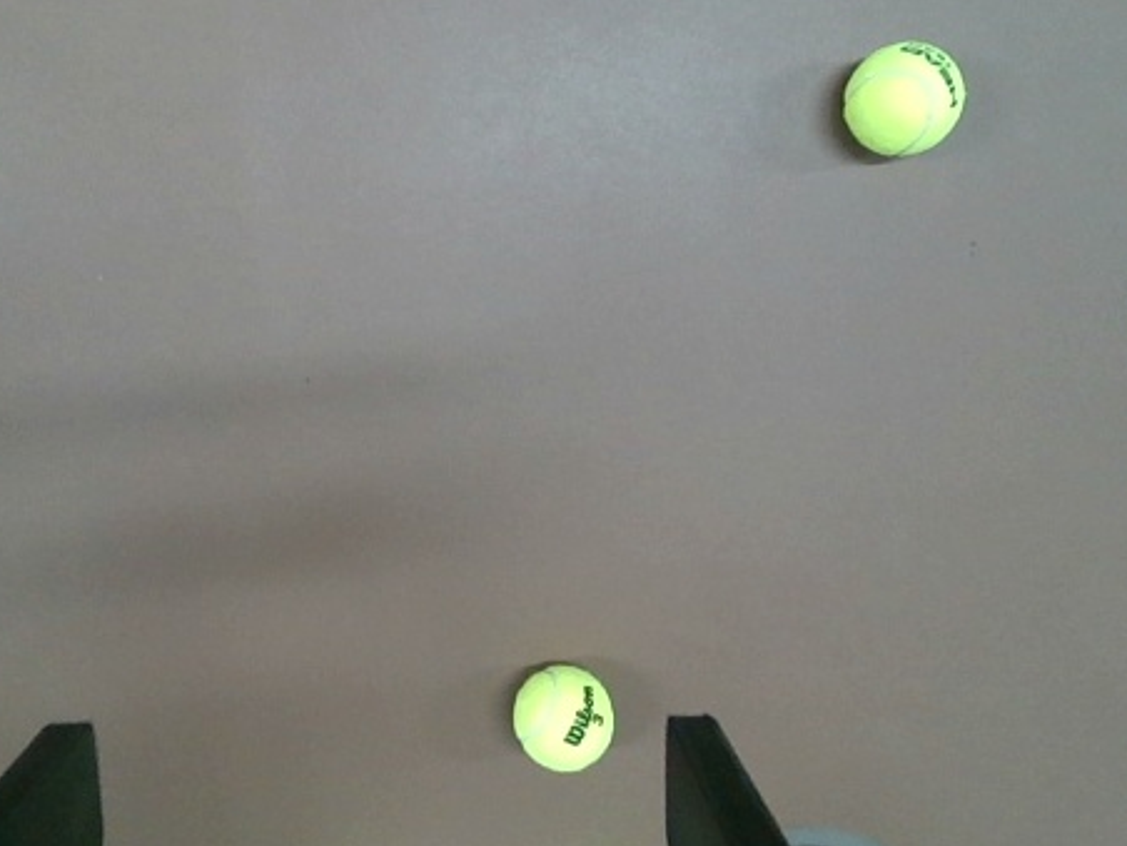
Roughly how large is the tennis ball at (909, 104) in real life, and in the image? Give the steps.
Actual size ≈ 6.7 cm
Opposite edges: (865, 59), (944, 139)
Apparent size = sqrt((944 - 865)^2 + (139 - 59)^2) = 112 px
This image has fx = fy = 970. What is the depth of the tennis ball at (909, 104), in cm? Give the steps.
Distance from the camera = focal length * actual size / apparent size = 970 * 6.7 / 112 = 58.0 cm
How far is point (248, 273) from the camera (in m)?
0.648
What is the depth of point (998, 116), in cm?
62.1
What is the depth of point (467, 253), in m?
0.644
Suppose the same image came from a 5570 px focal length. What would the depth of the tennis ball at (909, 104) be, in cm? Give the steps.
Distance from the camera = focal length * actual size / apparent size = 5570 * 6.7 / 112 = 333.2 cm
